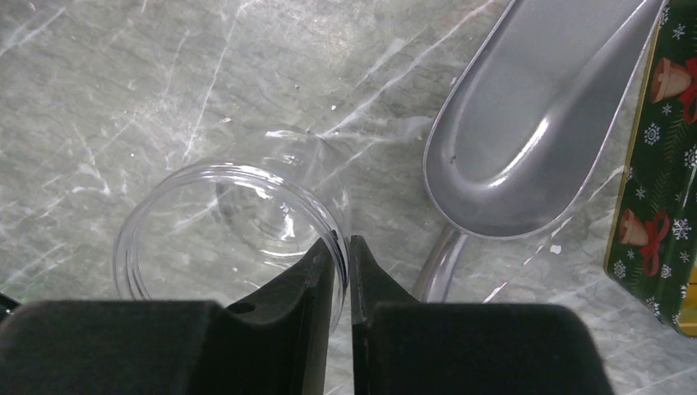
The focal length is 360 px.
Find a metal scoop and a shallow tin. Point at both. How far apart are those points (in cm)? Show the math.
Metal scoop: pixel (526, 132), depth ≈ 20.2 cm
Shallow tin: pixel (653, 181), depth ≈ 18.6 cm
Difference across the image ≈ 6.6 cm
Depth difference = 20.2 − 18.6 = 1.6 cm
Distance = √(difference across the image² + depth difference²) = √(6.6² + 1.6²) = 6.8 cm
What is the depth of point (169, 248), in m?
0.23
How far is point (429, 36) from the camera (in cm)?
18.8
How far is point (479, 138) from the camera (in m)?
0.20
